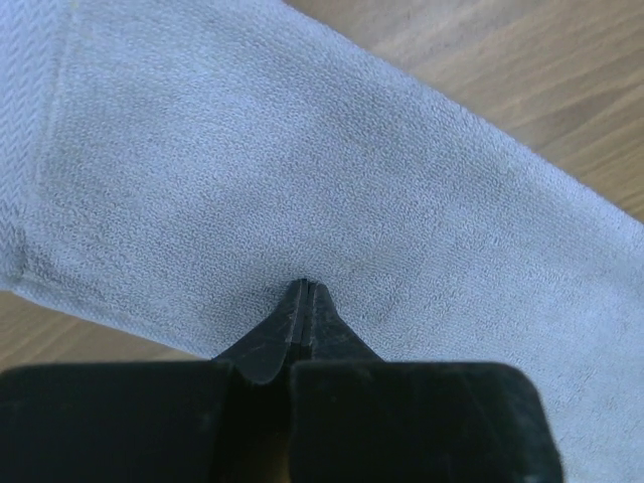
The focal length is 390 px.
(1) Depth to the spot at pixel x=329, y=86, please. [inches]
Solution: ~4.9 inches
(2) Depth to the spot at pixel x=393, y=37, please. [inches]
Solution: ~5.0 inches
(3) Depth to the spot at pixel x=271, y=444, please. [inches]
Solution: ~2.4 inches
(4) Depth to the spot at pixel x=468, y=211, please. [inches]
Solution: ~5.8 inches
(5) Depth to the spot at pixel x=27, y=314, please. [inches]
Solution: ~5.6 inches
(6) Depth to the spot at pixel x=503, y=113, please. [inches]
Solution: ~5.4 inches
